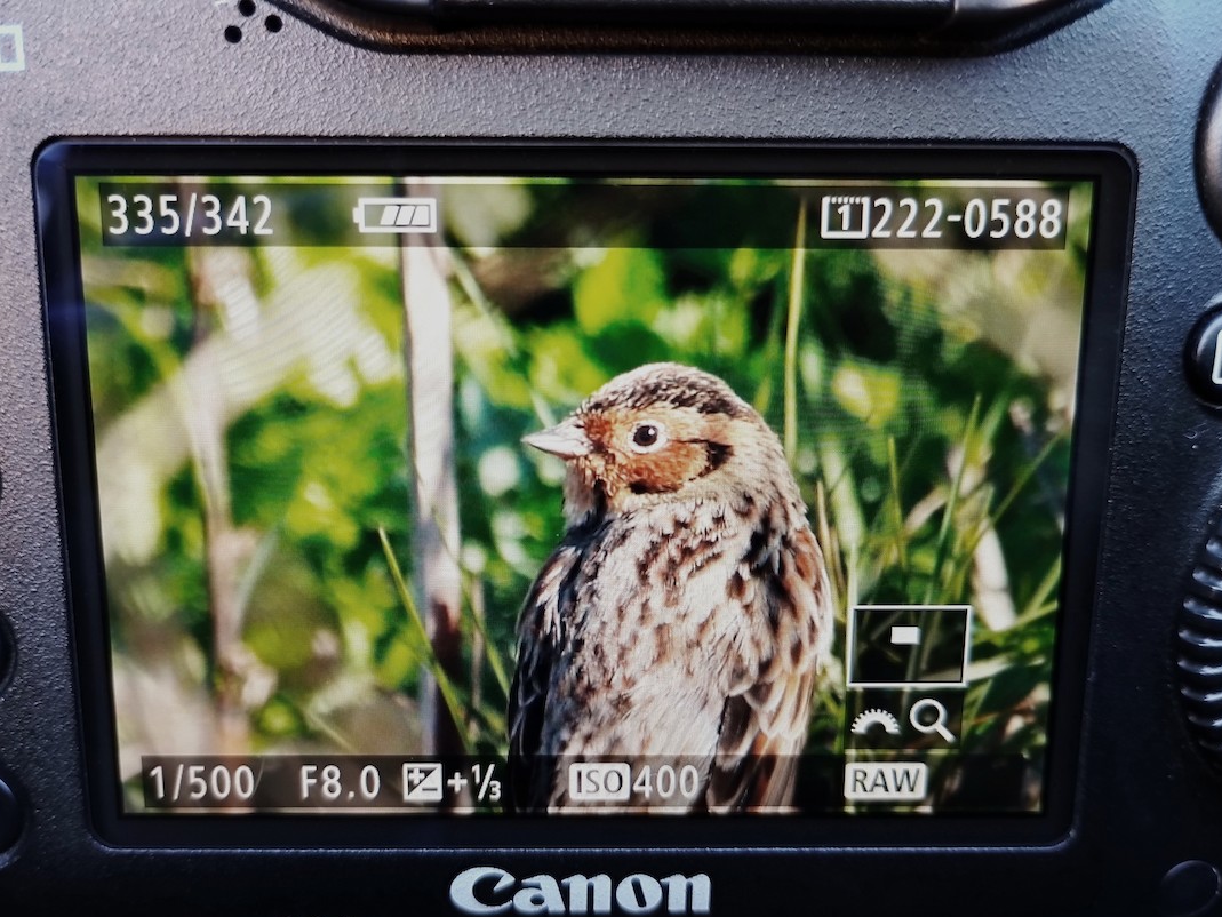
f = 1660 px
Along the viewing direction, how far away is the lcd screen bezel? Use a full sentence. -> From where the picture was taken, the lcd screen bezel is about 10.1 centimetres away.
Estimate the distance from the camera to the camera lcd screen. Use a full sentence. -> From where the picture was taken, the camera lcd screen is about 10.7 centimetres away.
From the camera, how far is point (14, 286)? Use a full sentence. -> The distance between the lens and point (14, 286) is 10.2 centimetres.
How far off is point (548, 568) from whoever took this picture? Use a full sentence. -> The distance from the camera to point (548, 568) comes out to 10.7 centimetres.
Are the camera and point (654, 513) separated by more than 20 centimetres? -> nope
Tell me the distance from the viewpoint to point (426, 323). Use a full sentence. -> From where the picture was taken, point (426, 323) is about 10.3 centimetres away.
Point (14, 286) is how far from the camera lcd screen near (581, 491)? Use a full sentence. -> distance from the camera lcd screen near (581, 491) to point (14, 286) is roughly 3.7 centimetres
